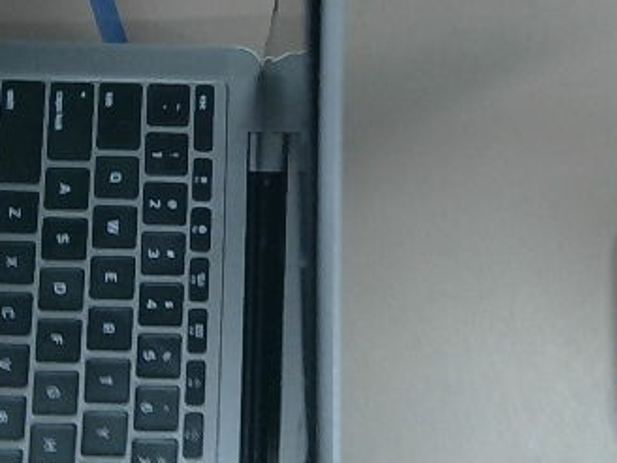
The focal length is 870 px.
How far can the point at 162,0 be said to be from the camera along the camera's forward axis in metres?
0.361

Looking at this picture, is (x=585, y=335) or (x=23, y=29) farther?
(x=585, y=335)

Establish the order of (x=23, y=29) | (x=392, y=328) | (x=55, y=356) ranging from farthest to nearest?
(x=392, y=328)
(x=23, y=29)
(x=55, y=356)

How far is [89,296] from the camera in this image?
1.080 feet

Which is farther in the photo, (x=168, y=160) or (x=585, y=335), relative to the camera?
(x=585, y=335)

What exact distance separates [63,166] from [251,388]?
112mm

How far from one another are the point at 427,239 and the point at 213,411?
0.118 metres

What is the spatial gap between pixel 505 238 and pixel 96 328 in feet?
0.587

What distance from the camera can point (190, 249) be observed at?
33.7 cm

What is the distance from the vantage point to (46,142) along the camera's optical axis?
334 mm

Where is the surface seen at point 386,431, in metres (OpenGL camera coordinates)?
(0.032, -0.083, -0.371)

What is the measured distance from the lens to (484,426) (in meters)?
0.380

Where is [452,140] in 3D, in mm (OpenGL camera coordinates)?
(63, 40, -386)

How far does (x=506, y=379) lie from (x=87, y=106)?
21.0cm

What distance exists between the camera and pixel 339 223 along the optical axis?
1.245 ft

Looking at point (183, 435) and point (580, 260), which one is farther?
point (580, 260)

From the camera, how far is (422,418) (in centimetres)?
37.5

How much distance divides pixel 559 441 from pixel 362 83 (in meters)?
0.176

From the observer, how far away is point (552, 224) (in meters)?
0.393

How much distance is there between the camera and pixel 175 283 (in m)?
0.335

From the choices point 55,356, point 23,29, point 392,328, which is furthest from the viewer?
point 392,328

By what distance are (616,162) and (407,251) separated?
0.106 metres

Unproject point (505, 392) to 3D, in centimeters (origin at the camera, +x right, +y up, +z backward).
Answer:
(8.4, -6.9, -38.3)
